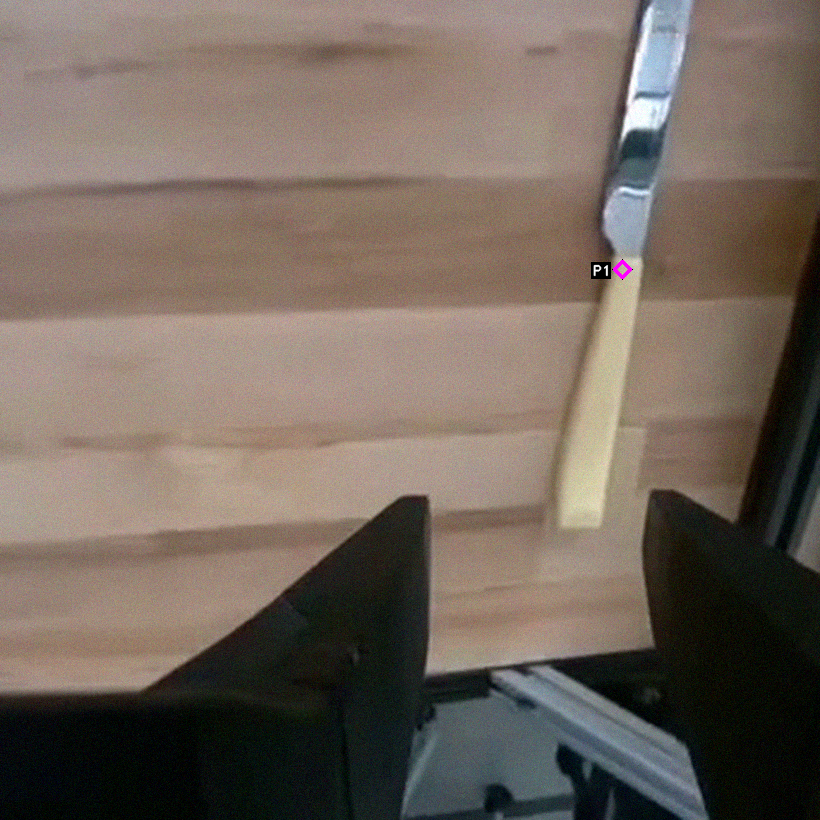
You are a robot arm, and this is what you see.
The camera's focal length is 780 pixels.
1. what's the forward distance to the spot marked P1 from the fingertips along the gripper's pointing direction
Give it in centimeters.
17 centimetres.
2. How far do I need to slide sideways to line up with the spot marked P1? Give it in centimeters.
5 centimetres to the right.
